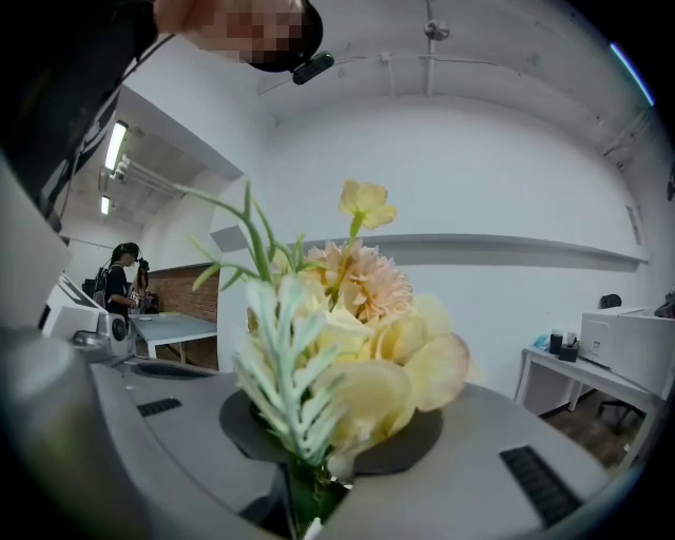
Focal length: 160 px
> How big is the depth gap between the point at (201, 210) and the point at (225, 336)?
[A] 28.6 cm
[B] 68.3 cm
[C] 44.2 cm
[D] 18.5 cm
C
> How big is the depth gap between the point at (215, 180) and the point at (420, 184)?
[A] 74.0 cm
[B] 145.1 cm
A
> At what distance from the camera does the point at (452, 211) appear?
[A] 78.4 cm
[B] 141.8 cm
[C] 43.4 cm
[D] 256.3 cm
A
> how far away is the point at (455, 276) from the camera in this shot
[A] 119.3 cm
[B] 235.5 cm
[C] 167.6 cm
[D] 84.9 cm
D
